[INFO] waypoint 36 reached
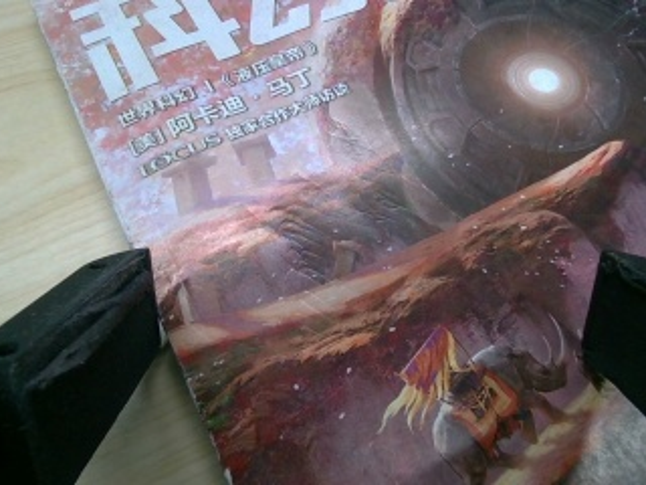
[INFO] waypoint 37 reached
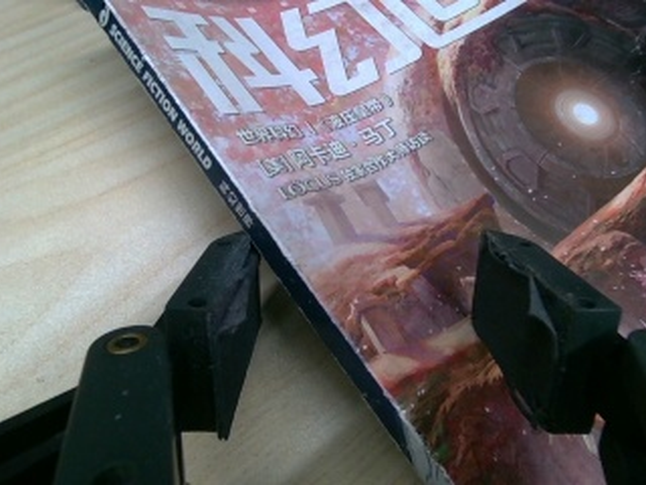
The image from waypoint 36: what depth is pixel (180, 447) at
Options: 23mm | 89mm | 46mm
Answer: 89mm
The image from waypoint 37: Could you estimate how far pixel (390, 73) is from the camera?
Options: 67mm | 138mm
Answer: 138mm
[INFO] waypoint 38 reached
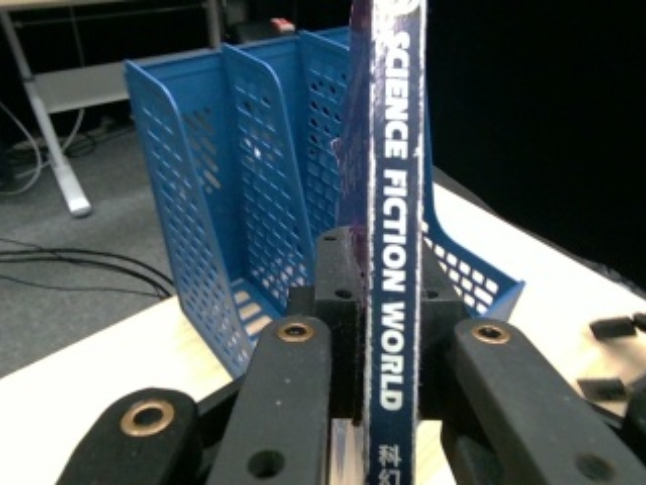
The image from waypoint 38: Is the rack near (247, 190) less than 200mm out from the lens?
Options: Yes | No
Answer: No
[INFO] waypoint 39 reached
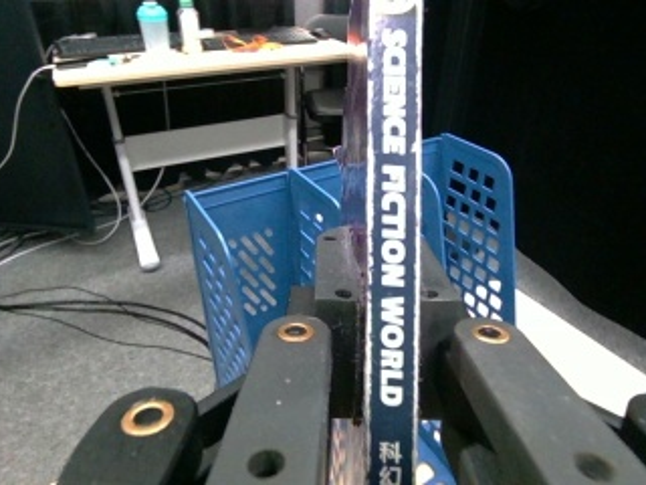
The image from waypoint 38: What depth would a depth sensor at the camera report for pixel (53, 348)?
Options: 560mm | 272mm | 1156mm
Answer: 1156mm
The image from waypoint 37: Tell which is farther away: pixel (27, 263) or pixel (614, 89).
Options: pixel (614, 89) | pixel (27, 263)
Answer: pixel (614, 89)
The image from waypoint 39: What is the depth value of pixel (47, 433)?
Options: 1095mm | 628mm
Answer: 1095mm
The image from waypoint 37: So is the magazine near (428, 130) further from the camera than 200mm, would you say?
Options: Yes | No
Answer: No
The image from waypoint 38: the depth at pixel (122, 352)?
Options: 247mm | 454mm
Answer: 454mm
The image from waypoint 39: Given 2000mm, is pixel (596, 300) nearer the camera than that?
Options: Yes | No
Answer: Yes
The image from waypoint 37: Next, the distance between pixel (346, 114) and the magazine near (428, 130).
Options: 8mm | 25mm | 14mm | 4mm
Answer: 25mm
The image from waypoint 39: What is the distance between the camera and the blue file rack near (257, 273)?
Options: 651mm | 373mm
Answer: 373mm
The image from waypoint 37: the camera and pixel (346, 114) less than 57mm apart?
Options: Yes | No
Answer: No
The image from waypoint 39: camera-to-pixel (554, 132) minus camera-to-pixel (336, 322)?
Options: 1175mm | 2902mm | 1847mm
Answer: 1175mm
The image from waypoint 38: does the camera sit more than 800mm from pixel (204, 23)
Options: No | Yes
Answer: Yes
